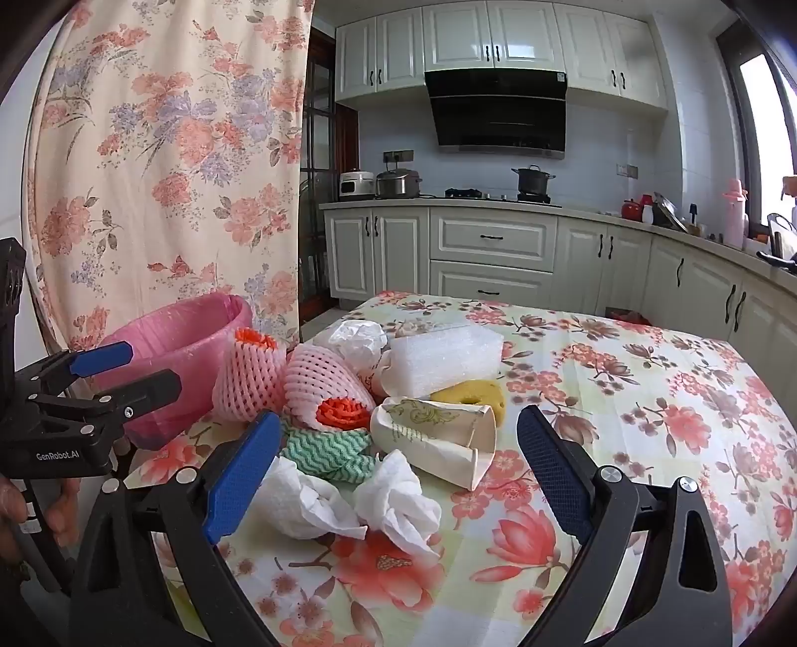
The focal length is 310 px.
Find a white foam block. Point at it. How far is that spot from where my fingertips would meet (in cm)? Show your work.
Where the fingertips would meet: at (403, 413), depth ~ 12.9 cm
White foam block: at (443, 360), depth ~ 26.5 cm
Ahead = object depth - fingertip depth = 26.5 - 12.9 = 13.6 cm
Right of the fingertips ~ 3.6 cm
Down from the fingertips ~ -0.9 cm
Distance = sqrt(ahead**2 + right**2 + down**2) = sqrt(13.6**2 + 3.6**2 + (-0.9)**2) = 14.1 cm
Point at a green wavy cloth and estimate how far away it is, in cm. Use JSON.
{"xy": [327, 450], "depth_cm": 21.2}
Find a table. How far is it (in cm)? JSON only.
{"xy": [647, 398], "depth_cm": 27.2}
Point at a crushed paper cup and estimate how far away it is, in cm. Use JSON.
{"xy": [439, 438], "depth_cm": 23.7}
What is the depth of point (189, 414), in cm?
27.8
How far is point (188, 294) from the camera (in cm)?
50.0
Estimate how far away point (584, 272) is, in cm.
145.2
